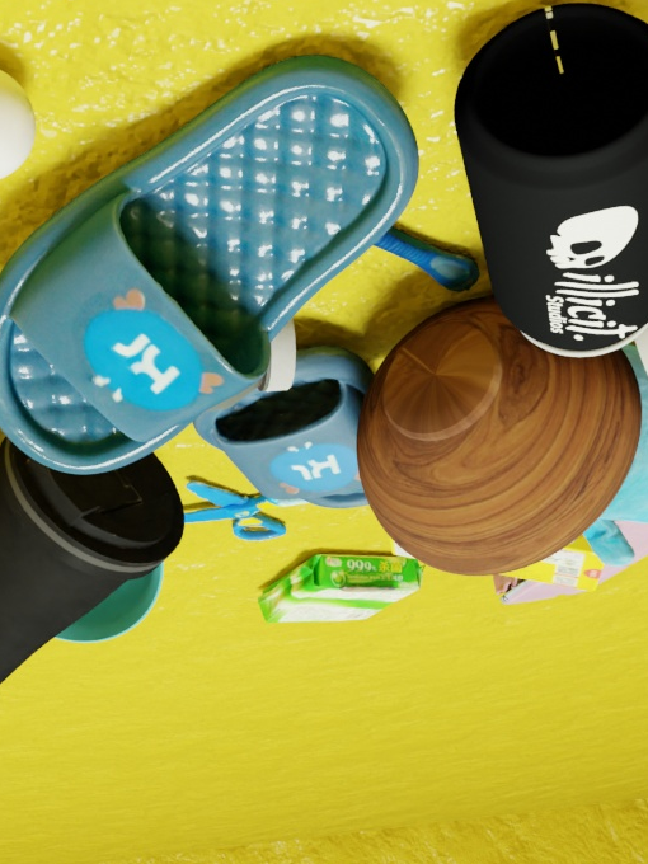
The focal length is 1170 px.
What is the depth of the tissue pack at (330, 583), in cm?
95.0
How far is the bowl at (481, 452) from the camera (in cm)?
55.9
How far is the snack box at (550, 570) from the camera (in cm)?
82.5
